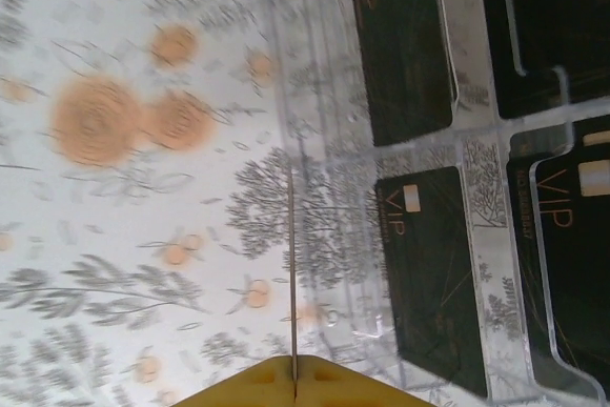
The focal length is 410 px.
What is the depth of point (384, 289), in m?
0.22
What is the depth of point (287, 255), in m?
0.22
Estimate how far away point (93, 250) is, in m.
0.21
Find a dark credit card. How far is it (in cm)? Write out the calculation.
Pixel: (423, 219)
Edges: (416, 173), (443, 378)
Apparent size = sqrt((443 - 416)**2 + (378 - 173)**2) = 207 px
Actual size ~ 8.3 cm
Depth = focal length * actual size / apparent size = 410 * 8.3 / 207 = 16.4 cm
